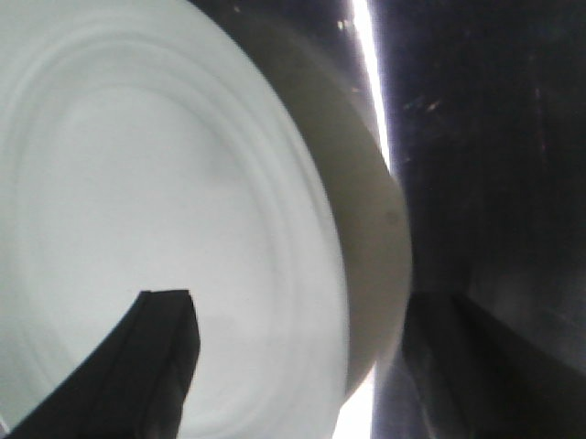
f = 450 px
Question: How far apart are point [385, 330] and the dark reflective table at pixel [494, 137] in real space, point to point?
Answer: 7 cm

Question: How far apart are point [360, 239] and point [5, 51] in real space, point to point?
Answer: 17 cm

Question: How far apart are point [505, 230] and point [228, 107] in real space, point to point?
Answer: 9 cm

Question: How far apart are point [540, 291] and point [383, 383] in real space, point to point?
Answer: 6 cm

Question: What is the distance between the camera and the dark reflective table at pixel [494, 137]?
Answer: 12 cm

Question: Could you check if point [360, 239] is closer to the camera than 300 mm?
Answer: yes

